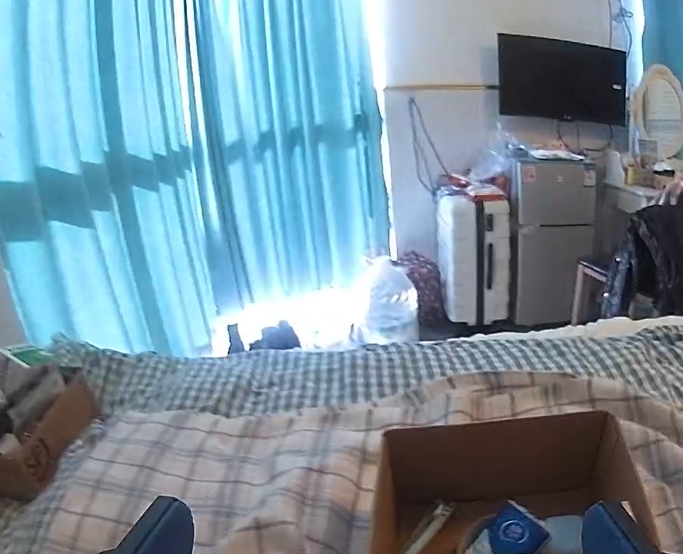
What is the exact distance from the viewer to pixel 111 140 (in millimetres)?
1442

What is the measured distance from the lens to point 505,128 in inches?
87.82

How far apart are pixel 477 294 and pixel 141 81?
5.631ft

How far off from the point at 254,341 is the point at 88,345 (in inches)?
56.03

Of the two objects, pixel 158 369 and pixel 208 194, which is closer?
pixel 158 369

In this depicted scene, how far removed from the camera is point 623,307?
1.357 meters

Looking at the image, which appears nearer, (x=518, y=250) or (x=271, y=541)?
(x=271, y=541)

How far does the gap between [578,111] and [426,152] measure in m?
0.842

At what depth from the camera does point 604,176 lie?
2.203 metres

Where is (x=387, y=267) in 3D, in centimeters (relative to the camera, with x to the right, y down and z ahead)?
(18.7, -4.2, 195.7)

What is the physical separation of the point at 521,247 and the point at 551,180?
1.150 ft

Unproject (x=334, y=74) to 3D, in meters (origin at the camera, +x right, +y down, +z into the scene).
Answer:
(-0.053, -1.068, 2.318)

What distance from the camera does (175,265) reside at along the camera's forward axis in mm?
1903

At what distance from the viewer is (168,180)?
1.883 metres

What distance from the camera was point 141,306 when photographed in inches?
63.33

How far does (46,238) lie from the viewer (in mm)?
1050

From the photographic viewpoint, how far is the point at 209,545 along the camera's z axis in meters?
0.391

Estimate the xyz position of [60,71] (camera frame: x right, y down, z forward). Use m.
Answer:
(-0.788, -0.616, 1.072)

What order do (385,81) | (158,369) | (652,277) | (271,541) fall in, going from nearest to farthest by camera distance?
(271,541), (158,369), (652,277), (385,81)

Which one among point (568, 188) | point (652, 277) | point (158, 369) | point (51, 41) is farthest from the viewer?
point (568, 188)

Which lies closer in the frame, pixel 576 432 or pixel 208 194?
pixel 576 432

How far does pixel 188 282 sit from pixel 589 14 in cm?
243.3

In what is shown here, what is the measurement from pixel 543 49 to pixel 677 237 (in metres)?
1.287
